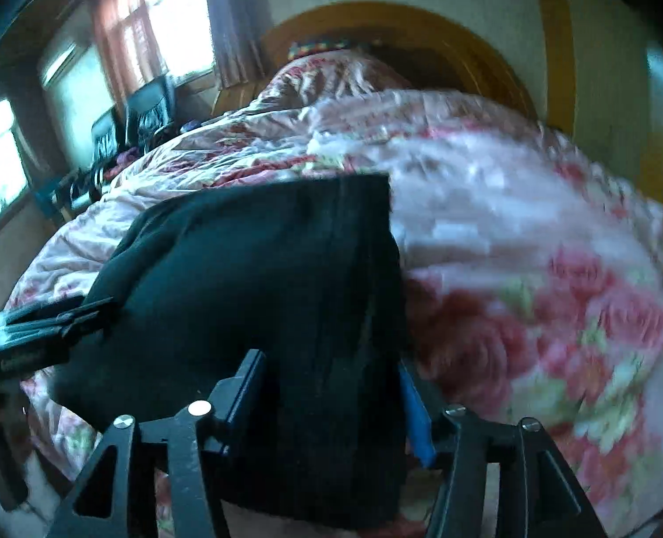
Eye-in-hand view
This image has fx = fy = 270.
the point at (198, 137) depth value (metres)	0.631
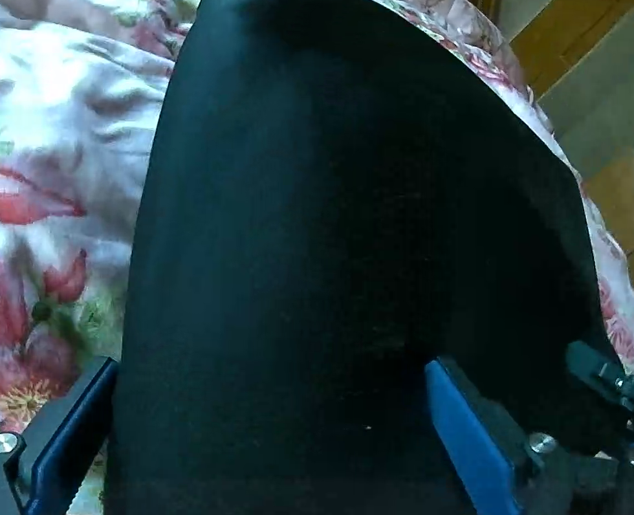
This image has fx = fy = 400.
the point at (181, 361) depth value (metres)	0.091
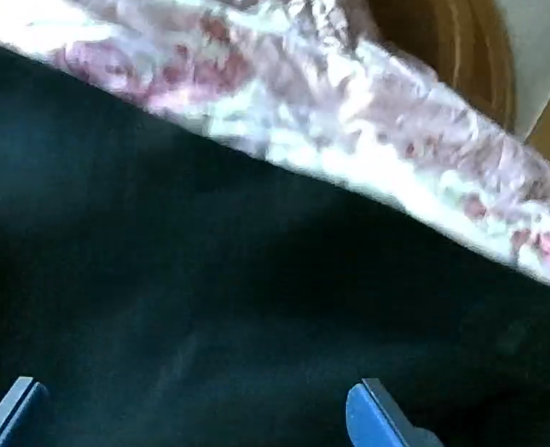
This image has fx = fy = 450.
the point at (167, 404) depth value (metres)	0.153
